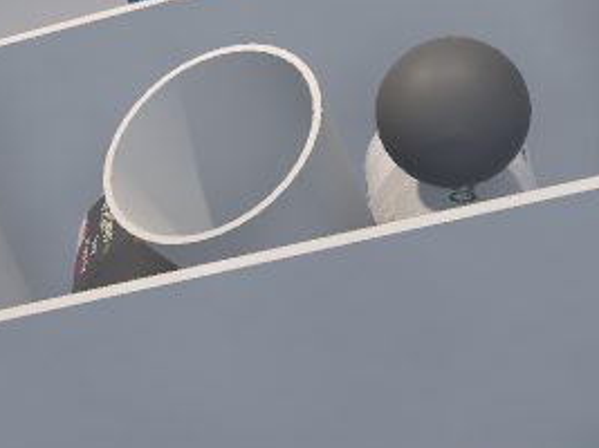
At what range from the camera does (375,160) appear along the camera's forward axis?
72.3cm

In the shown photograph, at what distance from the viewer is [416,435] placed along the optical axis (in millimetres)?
607

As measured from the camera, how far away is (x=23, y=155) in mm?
768

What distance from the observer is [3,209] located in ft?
2.58

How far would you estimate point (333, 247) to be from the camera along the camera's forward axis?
558 mm

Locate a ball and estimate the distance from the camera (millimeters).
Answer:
(454, 113), 633 millimeters

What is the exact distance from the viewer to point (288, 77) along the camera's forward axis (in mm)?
645

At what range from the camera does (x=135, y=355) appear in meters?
0.58

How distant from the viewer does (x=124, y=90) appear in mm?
749

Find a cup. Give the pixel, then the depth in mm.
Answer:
(232,160), 685 mm
